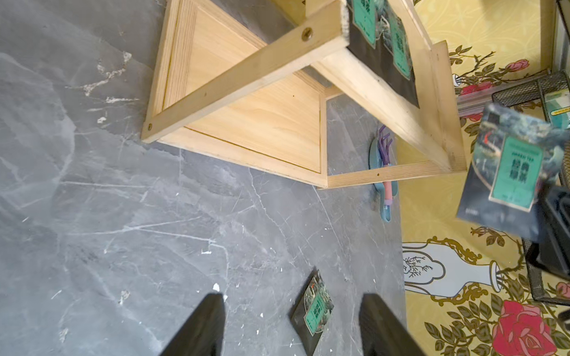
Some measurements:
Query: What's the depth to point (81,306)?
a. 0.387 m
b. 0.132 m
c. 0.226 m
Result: c. 0.226 m
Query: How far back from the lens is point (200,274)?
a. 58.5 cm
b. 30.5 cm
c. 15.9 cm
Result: b. 30.5 cm
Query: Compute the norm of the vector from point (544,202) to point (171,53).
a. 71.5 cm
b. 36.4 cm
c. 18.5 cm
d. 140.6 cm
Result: b. 36.4 cm
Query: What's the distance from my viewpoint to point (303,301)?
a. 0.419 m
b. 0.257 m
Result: a. 0.419 m
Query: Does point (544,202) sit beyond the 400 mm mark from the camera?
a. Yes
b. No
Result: b. No
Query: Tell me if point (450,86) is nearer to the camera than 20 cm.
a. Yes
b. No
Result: b. No
